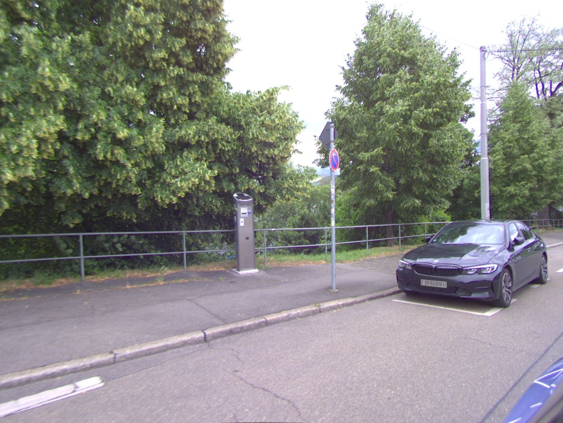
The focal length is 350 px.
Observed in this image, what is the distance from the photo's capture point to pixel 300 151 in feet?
27.1

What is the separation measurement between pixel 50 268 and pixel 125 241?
5.74 ft

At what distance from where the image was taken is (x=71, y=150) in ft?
20.5

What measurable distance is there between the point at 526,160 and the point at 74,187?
25128 millimetres

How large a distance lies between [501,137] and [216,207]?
22.9m

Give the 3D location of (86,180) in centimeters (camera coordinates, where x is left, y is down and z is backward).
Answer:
(373, -57, -649)

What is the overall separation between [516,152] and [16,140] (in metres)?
28.6

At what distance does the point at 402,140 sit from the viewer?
1141 cm

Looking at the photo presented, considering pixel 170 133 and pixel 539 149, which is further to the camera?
pixel 539 149

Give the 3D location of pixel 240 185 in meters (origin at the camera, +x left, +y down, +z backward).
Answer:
(0.96, -0.58, -8.07)

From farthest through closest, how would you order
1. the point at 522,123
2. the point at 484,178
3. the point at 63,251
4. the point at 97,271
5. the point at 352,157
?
the point at 522,123 > the point at 484,178 > the point at 352,157 > the point at 63,251 > the point at 97,271

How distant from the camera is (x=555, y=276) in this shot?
8.75 m

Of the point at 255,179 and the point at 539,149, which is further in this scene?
the point at 539,149

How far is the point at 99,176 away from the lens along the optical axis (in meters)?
6.59

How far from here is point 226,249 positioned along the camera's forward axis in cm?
825

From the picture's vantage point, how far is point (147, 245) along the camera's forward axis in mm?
8779

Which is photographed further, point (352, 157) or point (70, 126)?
point (352, 157)

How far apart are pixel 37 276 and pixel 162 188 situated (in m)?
2.88

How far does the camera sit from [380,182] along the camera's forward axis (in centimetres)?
1123

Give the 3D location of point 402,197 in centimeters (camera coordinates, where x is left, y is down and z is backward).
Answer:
(-425, -47, -1256)

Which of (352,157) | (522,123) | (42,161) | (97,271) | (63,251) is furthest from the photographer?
(522,123)

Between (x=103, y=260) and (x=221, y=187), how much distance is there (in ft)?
10.2

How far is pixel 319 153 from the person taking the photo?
13.1m
